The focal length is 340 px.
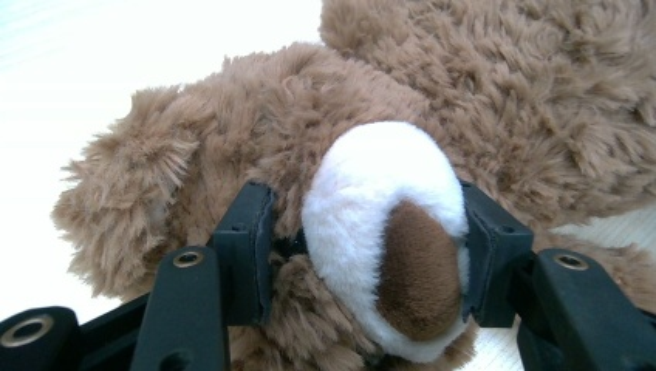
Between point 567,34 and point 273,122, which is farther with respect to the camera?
point 567,34

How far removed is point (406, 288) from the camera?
8.0 cm

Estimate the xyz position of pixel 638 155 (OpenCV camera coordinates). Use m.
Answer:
(0.129, -0.012, 0.138)

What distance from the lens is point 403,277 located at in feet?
0.266

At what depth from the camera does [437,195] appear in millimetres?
87

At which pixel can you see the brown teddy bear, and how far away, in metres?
(433, 116), 0.138 metres

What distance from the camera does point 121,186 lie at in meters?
0.094

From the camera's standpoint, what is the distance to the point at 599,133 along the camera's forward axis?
0.455 feet

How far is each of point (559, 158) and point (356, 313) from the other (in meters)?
0.115

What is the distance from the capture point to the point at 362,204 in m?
0.084

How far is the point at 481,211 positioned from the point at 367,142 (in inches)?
1.37

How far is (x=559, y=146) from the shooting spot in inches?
5.53

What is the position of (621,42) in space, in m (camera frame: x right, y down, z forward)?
(0.125, -0.060, 0.141)

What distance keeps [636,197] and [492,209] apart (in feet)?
0.374

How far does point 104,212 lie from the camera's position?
0.094m

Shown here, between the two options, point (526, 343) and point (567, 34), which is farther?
point (567, 34)

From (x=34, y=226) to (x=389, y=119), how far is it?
0.200 metres

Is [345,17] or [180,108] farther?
[345,17]
